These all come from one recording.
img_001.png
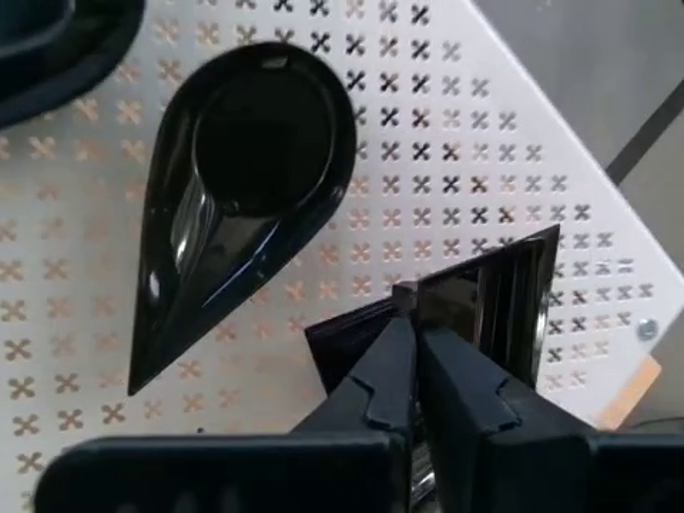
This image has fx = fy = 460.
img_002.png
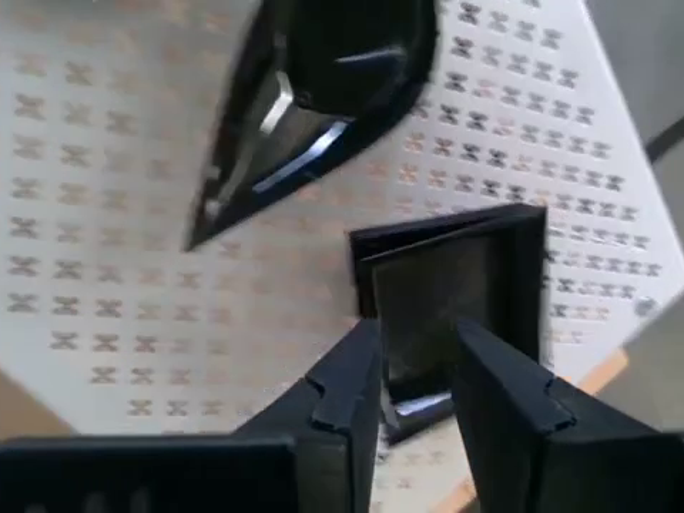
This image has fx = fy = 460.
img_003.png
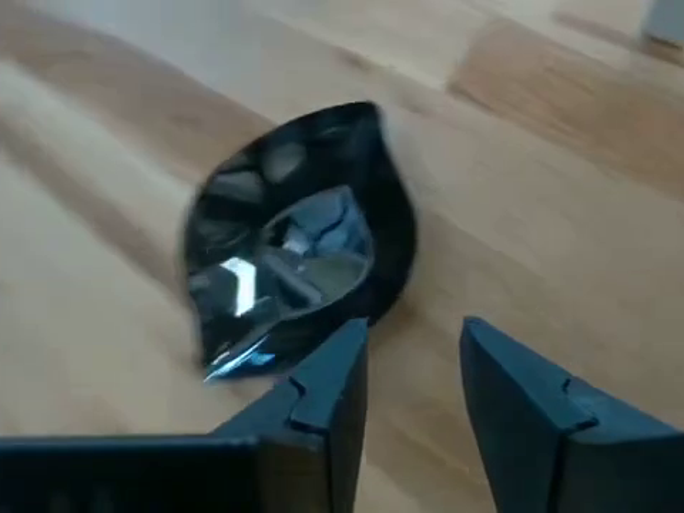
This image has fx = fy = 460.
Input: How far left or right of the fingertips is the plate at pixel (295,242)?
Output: 3.9 centimetres left
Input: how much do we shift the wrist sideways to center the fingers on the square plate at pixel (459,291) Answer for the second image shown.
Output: 2.3 centimetres right
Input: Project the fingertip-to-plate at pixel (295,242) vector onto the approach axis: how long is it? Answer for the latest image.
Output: approx. 6.3 centimetres
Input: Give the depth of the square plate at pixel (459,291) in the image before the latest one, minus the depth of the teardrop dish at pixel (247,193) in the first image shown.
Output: 5.1 centimetres
